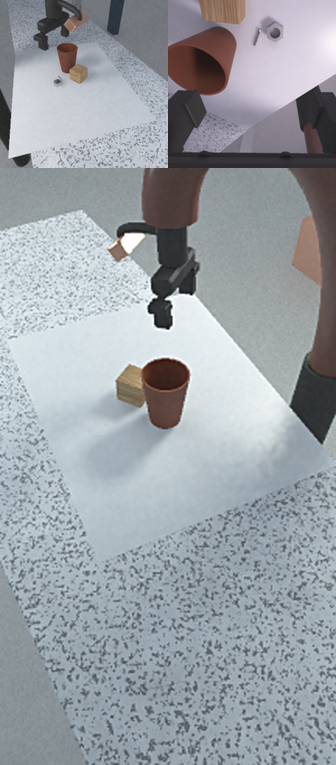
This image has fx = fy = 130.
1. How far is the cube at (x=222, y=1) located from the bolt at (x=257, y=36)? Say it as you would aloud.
seventy-five millimetres
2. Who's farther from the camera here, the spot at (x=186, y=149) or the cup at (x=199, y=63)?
the spot at (x=186, y=149)
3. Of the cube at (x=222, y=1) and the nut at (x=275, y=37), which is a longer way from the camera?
the nut
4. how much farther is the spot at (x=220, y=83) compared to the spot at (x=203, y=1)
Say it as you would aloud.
thirty-two millimetres
